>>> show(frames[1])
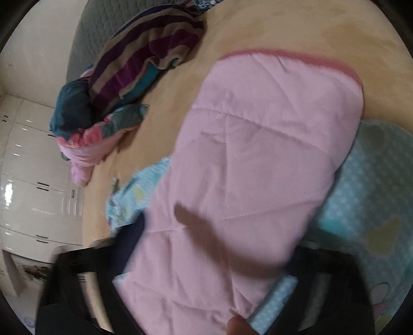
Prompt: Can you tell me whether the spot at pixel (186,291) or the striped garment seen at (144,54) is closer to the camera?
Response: the spot at pixel (186,291)

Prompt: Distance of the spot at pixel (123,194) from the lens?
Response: 9.9 in

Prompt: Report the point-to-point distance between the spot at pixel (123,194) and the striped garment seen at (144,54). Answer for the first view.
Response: 11.6 in

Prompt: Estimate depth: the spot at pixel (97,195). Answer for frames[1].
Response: 22.1 in

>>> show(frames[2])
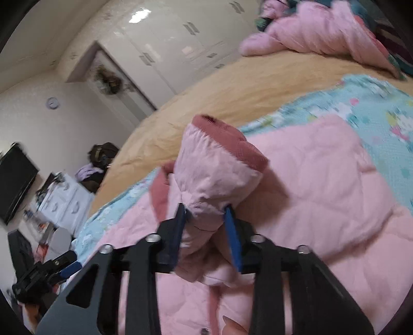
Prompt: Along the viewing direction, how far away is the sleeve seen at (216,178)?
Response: 4.5 in

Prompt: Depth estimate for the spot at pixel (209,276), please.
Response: 5.0 in

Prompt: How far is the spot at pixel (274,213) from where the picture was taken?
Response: 6.8 in

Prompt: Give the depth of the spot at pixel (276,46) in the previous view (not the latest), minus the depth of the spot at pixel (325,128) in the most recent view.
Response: -3.1 in

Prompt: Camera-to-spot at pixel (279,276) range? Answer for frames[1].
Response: 2.5 in

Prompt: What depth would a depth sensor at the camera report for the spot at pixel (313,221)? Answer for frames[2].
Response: 5.5 in

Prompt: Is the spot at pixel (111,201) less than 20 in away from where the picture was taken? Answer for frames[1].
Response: yes

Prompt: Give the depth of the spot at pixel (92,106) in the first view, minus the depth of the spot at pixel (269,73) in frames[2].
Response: -9.7 in

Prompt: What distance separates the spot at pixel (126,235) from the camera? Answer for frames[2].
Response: 12.6 in

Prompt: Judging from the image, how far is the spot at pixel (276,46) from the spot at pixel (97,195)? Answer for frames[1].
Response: 29.2 in

